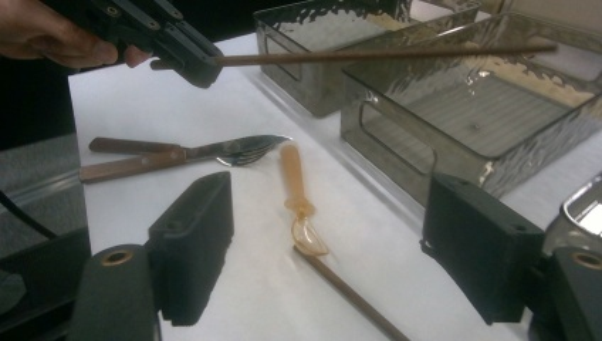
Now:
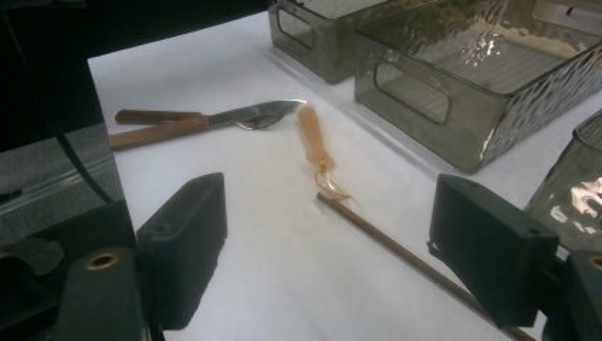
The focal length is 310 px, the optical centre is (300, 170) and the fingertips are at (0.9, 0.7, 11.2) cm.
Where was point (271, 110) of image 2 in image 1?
[253, 145]
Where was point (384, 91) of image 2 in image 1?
[369, 134]
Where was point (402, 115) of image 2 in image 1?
[387, 159]
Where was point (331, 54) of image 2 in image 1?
[318, 87]
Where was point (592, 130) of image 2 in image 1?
[579, 205]
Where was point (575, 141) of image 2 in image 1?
[561, 217]
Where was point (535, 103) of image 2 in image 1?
[523, 160]
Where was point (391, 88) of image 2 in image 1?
[376, 128]
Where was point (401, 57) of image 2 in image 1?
[385, 102]
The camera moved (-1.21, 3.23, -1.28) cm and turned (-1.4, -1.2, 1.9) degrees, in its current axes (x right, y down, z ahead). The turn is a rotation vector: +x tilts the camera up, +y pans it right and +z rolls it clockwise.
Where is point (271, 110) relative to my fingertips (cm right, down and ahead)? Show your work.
Match in image 1: (253, 145)
Lens distortion: small
Without the rotation = (253, 145) rotated by (1.4, 1.2, -1.9) degrees = (259, 139)
Disparity in y = 139 - 110 = 29 px
Pixels from centre = 139 - 170 = -31 px
Depth = (focal length * move down - pixels from centre * move ahead) / disparity = (310 * 3.23 - (-31) * (-1.28)) / 29 = (1001.3 - 39.68) / 29 = 961.62 / 29 = 33.2 cm
Right of the camera = (x - centre x) * depth / focal length = (271 - 300) * 33.2 / 310 = -3.1 cm
Down from the camera = (y - centre y) * depth / focal length = (110 - 170) * 33.2 / 310 = -6.4 cm
Offset = (right, down, depth) - fingertips = (-3.1, -6.4, 33.2) - (0.9, 0.7, 11.2) = (-4.0, -7.1, 22.0) cm
Between the fingers? no
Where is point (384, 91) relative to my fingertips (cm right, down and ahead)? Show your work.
Match in image 1: (369, 134)
Lens distortion: small
Without the rotation = (369, 134) rotated by (1.4, 1.2, -1.9) degrees = (375, 124)
Disparity in y = 124 - 91 = 33 px
Pixels from centre = 124 - 170 = -46 px
Depth = (focal length * move down - pixels from centre * move ahead) / disparity = (310 * 3.23 - (-46) * (-1.28)) / 33 = (1001.3 - 58.88) / 33 = 942.42 / 33 = 28.6 cm
Right of the camera = (x - centre x) * depth / focal length = (384 - 300) * 28.6 / 310 = 7.7 cm
Down from the camera = (y - centre y) * depth / focal length = (91 - 170) * 28.6 / 310 = -7.3 cm
Offset = (right, down, depth) - fingertips = (7.7, -7.3, 28.6) - (0.9, 0.7, 11.2) = (6.8, -8.0, 17.4) cm
Between the fingers? no
